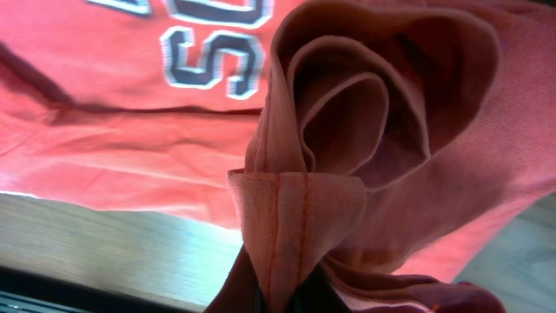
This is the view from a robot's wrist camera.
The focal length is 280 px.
Question: Of the point at column 180, row 36 and the point at column 542, row 233, is the latter farther from the camera?
Options: No | Yes
Answer: Yes

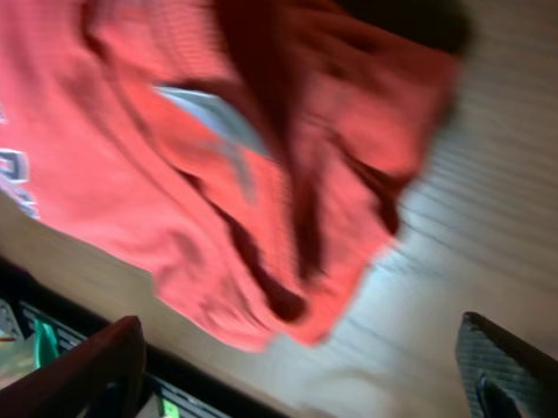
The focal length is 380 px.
Question: Of the point at column 285, row 123 and the point at column 477, row 245, is the latter farther from the camera?
Options: No | Yes
Answer: Yes

